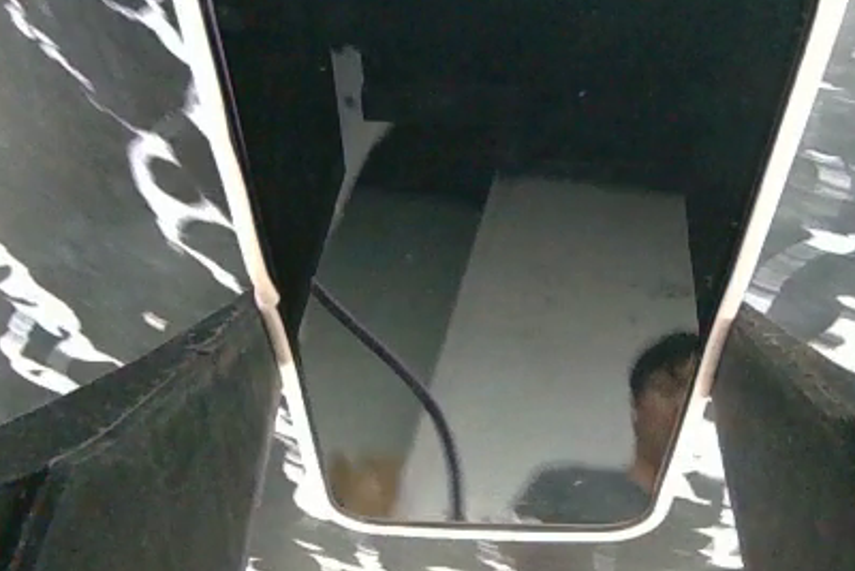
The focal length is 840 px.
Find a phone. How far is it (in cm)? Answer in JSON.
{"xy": [507, 63], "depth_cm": 11.0}
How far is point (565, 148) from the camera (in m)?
0.118
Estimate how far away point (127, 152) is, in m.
0.152
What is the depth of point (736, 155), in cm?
11.6
